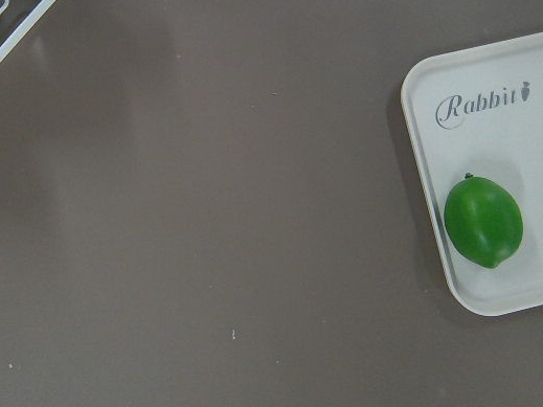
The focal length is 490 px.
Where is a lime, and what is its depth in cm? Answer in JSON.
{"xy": [482, 222], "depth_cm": 37.1}
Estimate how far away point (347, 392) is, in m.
0.405
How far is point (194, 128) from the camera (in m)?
0.422
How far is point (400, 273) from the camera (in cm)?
41.2
